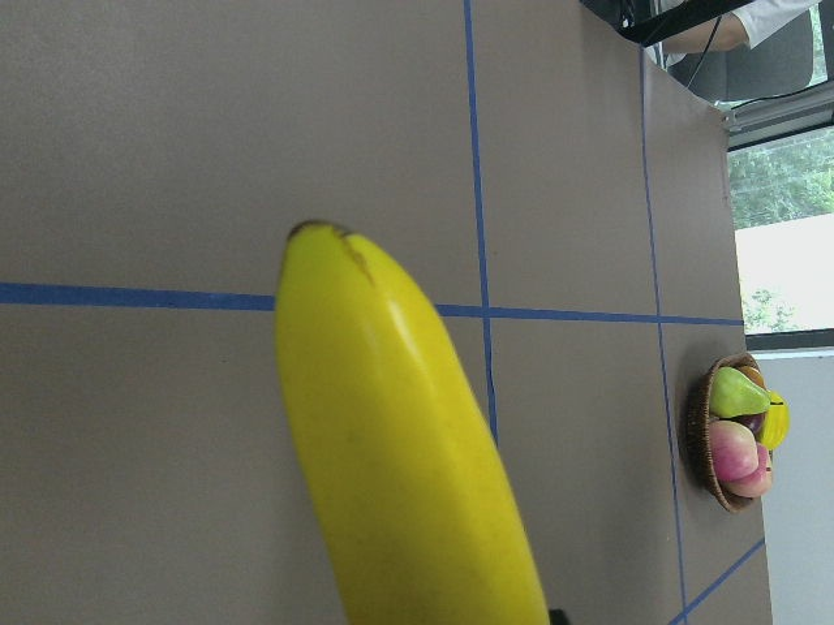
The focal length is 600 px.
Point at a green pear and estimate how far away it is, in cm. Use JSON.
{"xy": [736, 396], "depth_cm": 92.6}
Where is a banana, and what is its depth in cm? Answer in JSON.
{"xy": [404, 472], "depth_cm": 12.5}
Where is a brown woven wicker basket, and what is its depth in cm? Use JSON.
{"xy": [699, 417], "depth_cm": 89.3}
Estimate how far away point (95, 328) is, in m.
0.314
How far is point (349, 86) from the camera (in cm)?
46.1
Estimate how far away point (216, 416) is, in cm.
35.9
